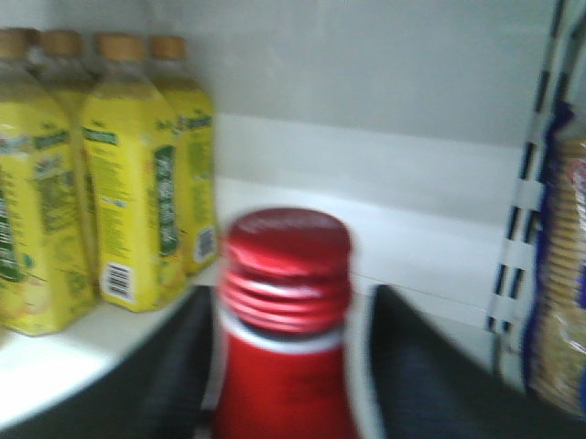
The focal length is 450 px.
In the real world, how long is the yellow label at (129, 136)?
0.173 m
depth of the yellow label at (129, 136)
0.333 m
